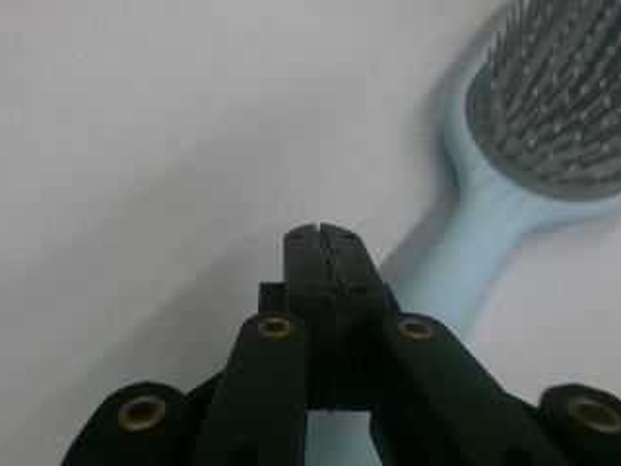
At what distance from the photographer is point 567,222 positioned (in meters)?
0.143

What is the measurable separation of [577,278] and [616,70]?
0.227 ft

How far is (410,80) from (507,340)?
107mm

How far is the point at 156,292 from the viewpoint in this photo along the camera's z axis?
0.479 ft

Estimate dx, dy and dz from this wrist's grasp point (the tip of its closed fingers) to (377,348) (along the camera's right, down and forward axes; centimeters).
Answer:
(1.0, 1.3, -3.9)

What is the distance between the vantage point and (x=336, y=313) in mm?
78

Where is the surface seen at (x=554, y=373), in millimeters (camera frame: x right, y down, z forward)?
(79, 46, 142)

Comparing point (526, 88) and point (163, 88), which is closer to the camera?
point (526, 88)

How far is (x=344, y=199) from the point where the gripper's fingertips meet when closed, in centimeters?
5.1

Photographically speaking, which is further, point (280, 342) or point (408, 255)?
point (408, 255)

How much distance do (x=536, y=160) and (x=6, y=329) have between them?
18.7 centimetres

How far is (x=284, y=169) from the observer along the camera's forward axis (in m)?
0.162

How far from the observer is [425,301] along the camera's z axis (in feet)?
0.427

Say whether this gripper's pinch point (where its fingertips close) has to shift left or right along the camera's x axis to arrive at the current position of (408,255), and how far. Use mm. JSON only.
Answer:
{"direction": "right", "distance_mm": 33}

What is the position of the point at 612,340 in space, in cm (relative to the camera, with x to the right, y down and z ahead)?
(10.0, 3.6, 14.6)

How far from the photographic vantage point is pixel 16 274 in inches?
5.76

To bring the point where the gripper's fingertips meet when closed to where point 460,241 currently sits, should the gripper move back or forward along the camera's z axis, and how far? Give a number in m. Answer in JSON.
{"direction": "forward", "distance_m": 0.023}

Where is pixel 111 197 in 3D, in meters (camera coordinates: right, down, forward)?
(-0.076, -0.014, 0.157)

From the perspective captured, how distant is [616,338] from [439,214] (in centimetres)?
7.0

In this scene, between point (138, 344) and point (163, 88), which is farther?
point (163, 88)

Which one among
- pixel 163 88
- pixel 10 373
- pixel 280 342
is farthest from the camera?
pixel 163 88

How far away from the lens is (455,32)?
0.185 m

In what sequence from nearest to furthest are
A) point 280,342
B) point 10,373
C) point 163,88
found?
point 280,342 → point 10,373 → point 163,88

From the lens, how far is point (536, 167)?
0.138 meters

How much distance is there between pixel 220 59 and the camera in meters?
0.178

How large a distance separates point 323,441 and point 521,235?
0.089 meters
